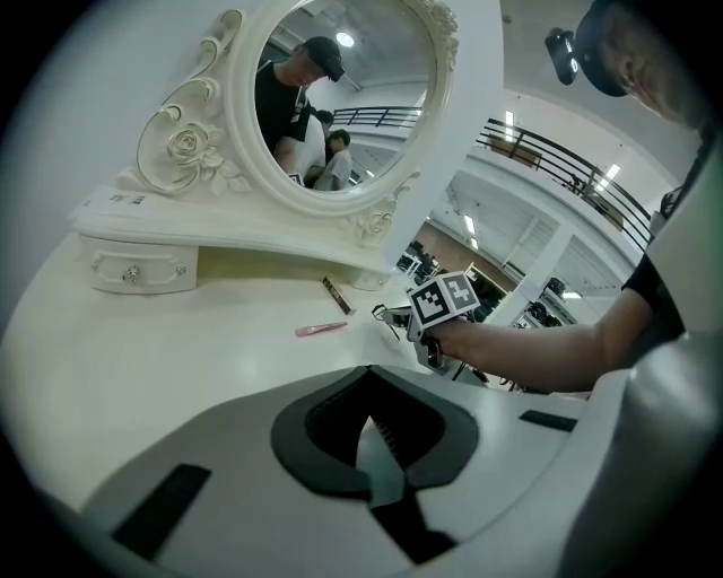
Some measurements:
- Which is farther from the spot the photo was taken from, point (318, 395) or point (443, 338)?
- Point (443, 338).
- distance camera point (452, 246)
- 417.8 centimeters.
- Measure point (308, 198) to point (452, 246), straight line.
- 464.8 centimeters.
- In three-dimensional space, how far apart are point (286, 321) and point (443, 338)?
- 26.2 centimeters.
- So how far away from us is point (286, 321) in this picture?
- 27.0 centimeters.
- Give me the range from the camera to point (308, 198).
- 34.4 centimeters.
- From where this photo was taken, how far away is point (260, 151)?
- 22.4 centimeters.
